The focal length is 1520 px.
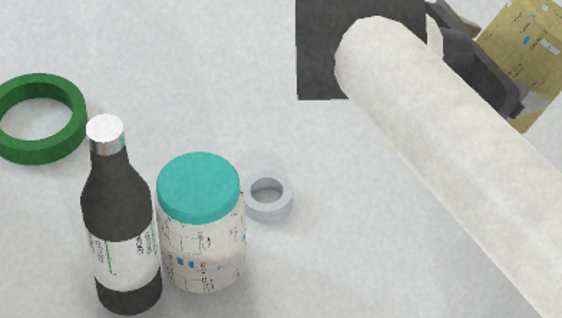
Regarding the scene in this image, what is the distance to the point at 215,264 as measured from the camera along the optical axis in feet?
4.529

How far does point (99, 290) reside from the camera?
1394 mm

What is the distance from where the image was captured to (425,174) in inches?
38.51

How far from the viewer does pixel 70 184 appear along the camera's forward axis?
4.926ft

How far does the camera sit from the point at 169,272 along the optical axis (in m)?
1.411

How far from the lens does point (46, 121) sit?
5.093 feet

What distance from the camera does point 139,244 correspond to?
1329mm

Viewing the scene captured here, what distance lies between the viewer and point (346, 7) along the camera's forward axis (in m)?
1.112

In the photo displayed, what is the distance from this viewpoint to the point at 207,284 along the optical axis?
1.401 meters

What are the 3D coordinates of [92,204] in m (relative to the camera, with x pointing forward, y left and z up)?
(1.293, 0.158, -0.038)
